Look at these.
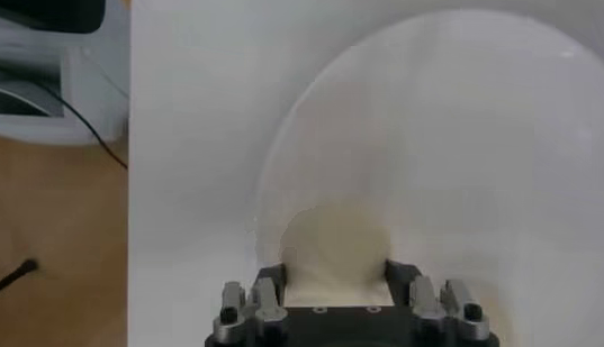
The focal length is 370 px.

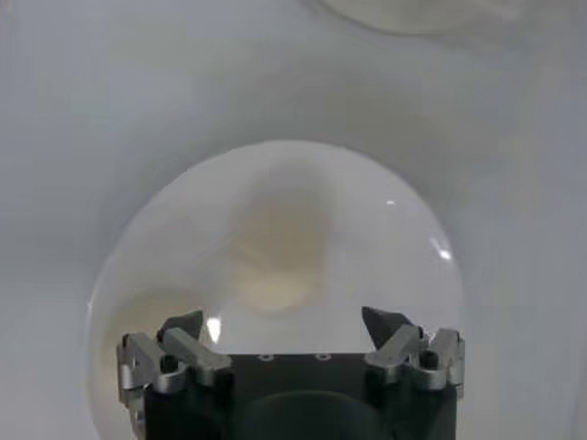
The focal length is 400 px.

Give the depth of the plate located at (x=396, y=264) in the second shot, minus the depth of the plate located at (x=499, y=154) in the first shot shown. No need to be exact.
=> 7 centimeters
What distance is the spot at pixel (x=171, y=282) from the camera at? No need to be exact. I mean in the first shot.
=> 27 centimeters
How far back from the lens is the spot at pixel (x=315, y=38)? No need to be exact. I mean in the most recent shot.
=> 33 centimeters
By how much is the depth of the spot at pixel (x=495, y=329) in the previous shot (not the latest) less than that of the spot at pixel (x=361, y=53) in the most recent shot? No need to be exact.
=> 6 centimeters
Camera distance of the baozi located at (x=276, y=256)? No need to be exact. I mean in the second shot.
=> 32 centimeters
